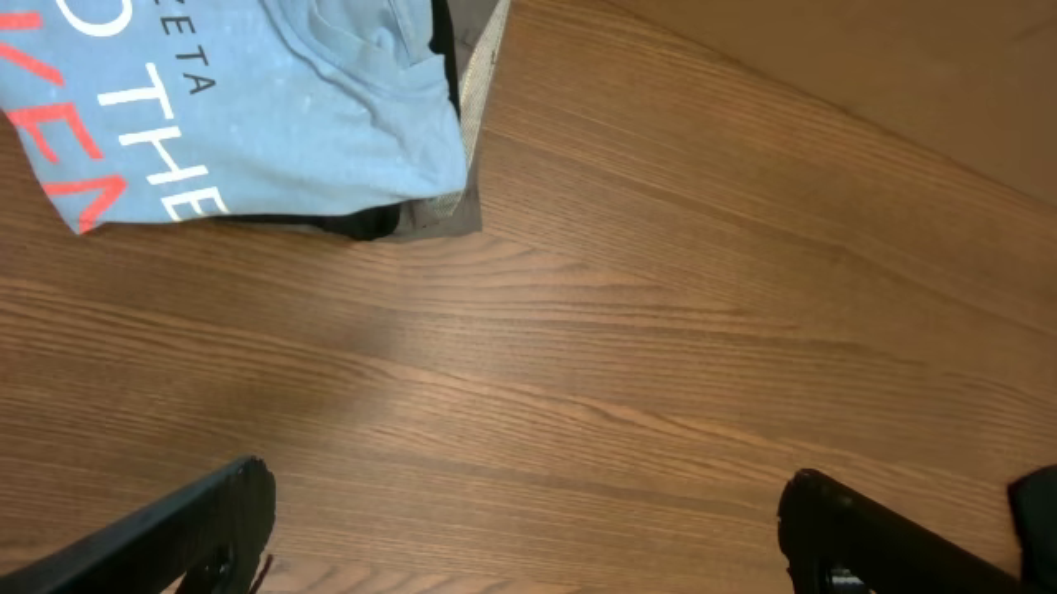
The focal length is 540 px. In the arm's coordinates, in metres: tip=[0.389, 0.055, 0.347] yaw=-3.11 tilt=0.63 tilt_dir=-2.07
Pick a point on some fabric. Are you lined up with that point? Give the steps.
Fabric: pixel (195, 109)
Going straight down, the gripper lands at: (377, 370)
Offset right in the image ≈ -0.110 m
Offset up in the image ≈ 0.153 m
Image right, in the arm's axes = (cos(yaw), sin(yaw)) = (cos(-3.11), sin(-3.11)) = (-1.000, -0.032)
Image up, in the arm's axes = (-sin(yaw), cos(yaw)) = (0.032, -1.000)
Move = offset right × image right + offset up × image up = -0.110 × (-1.000, -0.032) + 0.153 × (0.032, -1.000) = (0.115, -0.149) m
New position = tip + move = (0.389, 0.055) + (0.115, -0.149) = (0.504, -0.094) m
Length of the move = √(0.115² + (-0.149)²) = 0.188 m
Lined up (within 0.02 m)? 0.188 ≥ 0.02, so no
